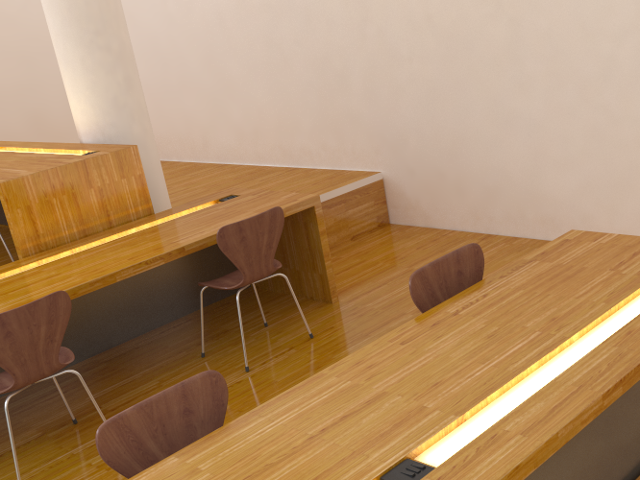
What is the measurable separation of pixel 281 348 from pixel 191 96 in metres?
3.68

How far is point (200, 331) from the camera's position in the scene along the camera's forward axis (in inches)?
181

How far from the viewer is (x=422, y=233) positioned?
222 inches

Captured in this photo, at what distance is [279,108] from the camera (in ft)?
21.4

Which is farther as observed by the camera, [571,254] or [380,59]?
[380,59]

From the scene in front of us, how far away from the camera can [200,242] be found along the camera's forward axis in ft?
13.3

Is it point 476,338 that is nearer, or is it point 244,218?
point 476,338

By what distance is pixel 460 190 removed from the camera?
5.44 meters

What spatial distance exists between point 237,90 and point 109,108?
1919 mm

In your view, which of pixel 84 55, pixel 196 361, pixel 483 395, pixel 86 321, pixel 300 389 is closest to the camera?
pixel 483 395

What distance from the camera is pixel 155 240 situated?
164 inches

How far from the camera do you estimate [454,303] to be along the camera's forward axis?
2.70 metres

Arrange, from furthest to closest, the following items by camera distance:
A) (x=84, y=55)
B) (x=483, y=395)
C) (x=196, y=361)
1. (x=84, y=55)
2. (x=196, y=361)
3. (x=483, y=395)

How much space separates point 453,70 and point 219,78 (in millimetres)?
2388

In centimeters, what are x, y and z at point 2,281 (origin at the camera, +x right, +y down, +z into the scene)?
(-141, 19, 393)

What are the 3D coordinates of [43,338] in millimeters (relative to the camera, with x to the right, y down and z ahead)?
(-1037, 374, 3285)

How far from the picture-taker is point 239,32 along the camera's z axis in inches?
259

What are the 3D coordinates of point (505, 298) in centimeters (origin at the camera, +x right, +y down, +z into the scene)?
(59, 18, 267)

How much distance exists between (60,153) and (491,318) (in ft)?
10.8

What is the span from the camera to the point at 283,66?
20.8ft

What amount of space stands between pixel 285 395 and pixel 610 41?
9.84 ft

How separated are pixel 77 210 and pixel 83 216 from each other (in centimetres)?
4

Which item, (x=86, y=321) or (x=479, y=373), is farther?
(x=86, y=321)
